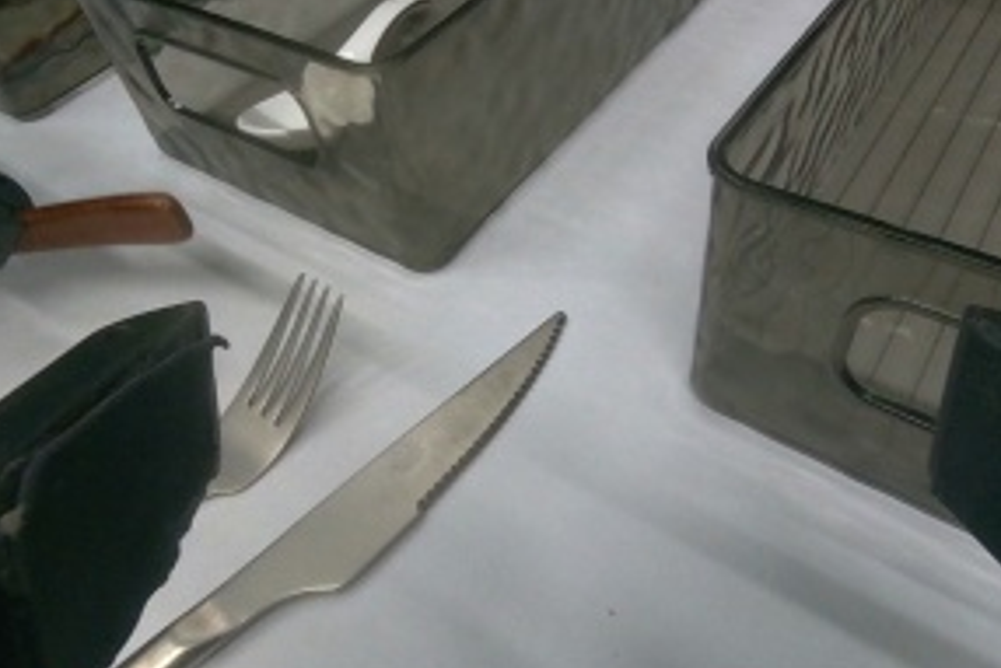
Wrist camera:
I want a half-size crop that excludes the fork at (257, 424). Which half do I discard, left or right? Return JSON.
Answer:
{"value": "left"}
Which side, right or left, should the arm veer to avoid clipping the fork at (257, 424)? Return JSON.
Answer:
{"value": "right"}
Scanning this photo from bottom to top, which do you reach first, the knife at (323, 550) or the fork at (257, 424)? Return JSON.
Answer:
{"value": "the knife"}
